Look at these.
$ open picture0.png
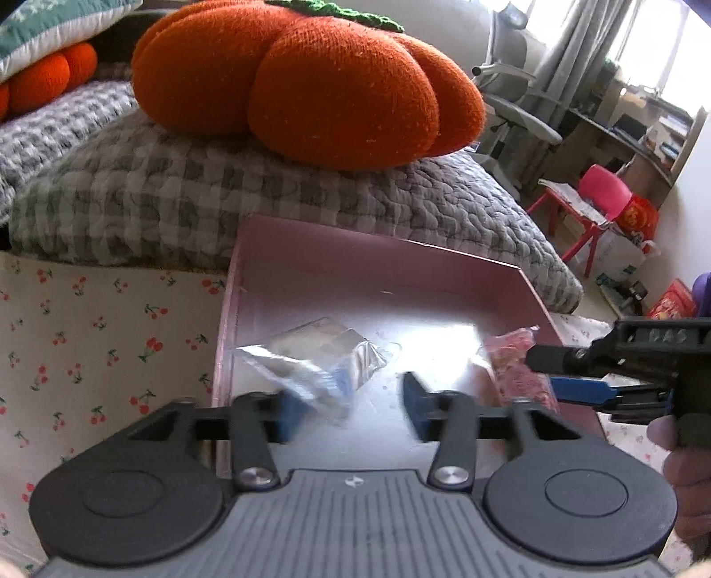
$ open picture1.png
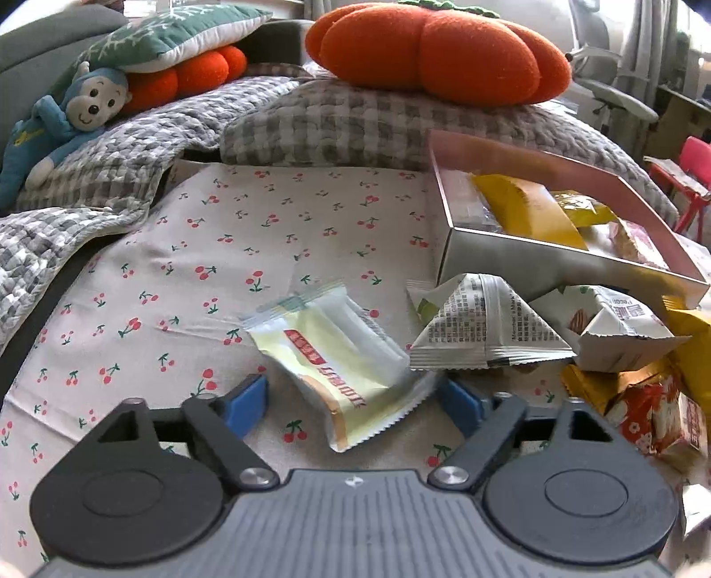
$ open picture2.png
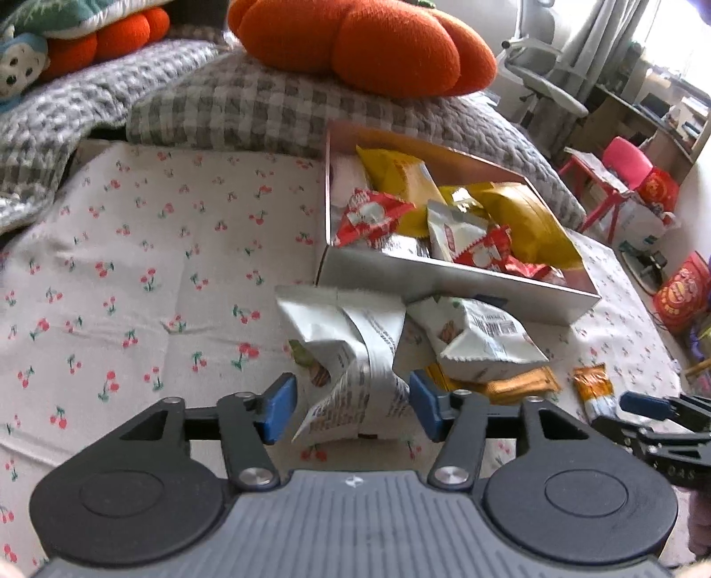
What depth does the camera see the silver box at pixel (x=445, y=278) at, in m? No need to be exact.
0.21 m
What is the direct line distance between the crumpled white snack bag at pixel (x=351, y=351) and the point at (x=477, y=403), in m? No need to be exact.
0.05 m
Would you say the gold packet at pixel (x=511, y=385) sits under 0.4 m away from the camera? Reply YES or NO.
YES
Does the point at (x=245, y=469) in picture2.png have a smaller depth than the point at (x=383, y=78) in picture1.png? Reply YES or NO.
YES
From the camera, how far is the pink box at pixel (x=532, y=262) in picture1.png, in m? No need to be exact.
0.17 m
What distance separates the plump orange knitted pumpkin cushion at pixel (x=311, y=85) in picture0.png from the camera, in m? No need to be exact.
0.17 m
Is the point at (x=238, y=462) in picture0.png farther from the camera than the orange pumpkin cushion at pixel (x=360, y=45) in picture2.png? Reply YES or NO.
NO
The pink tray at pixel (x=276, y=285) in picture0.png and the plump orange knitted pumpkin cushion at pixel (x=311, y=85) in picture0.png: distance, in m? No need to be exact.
0.14 m
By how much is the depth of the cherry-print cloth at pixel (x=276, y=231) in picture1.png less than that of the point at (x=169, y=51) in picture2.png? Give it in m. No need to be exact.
0.13 m
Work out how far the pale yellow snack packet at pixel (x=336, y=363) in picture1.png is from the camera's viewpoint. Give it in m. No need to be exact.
0.15 m
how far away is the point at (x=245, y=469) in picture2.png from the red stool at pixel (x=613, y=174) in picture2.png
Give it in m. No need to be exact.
1.87 m
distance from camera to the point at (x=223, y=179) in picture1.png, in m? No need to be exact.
0.31 m
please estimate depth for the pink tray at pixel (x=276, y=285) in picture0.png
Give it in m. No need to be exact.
0.24 m
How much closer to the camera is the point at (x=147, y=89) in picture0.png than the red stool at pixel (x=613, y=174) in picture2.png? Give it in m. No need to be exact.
1.01 m
